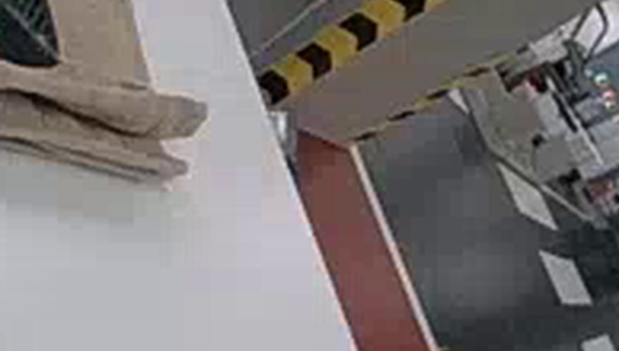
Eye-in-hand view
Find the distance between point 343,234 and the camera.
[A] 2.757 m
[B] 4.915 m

A

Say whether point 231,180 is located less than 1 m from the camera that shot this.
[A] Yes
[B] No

A

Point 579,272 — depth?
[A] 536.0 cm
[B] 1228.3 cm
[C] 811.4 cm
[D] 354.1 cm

C

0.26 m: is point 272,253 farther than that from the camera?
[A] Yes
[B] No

A

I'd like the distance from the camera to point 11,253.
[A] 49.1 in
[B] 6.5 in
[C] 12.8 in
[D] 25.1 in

C

